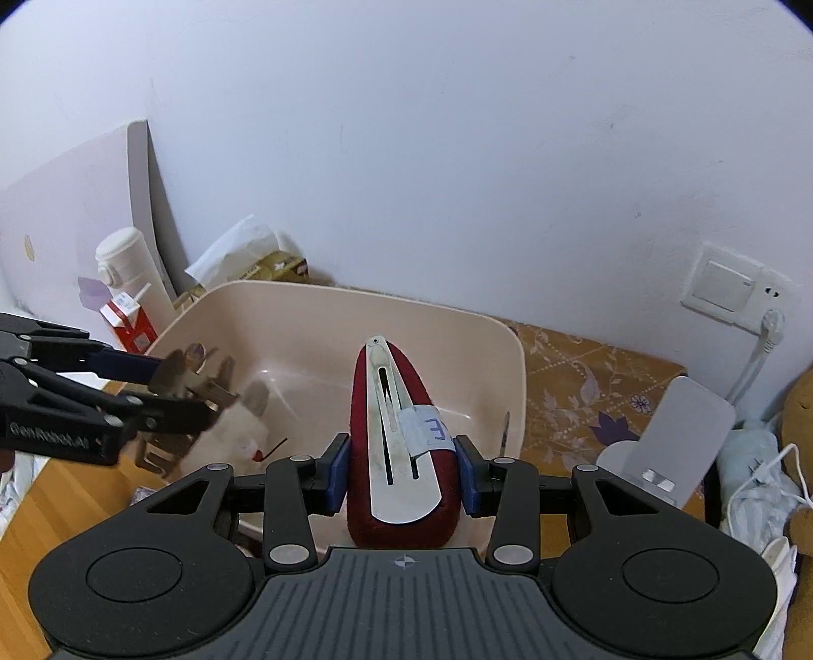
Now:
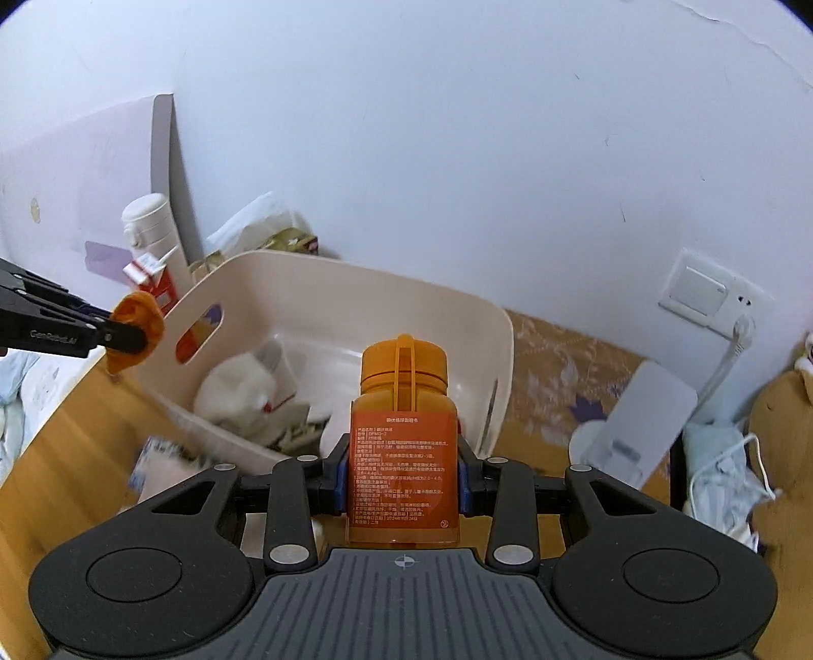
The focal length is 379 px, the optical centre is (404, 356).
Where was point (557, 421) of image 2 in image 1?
[579, 445]
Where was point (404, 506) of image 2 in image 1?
moved
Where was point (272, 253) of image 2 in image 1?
[252, 283]
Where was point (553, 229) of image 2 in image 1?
[561, 230]
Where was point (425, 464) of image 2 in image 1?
moved
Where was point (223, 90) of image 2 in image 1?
[196, 111]
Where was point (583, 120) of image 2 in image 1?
[584, 106]
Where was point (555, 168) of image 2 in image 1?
[558, 162]
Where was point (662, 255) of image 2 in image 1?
[681, 250]
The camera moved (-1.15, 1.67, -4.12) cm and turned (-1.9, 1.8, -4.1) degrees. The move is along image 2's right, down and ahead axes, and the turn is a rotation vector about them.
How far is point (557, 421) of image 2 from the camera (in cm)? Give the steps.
Match in image 1: (579, 445)
Lens distortion: too large to triangulate
Estimated depth ≈ 38.4 cm
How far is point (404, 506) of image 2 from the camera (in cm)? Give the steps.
Match in image 1: it moved, so can't triangulate
Estimated depth ≈ 10.0 cm
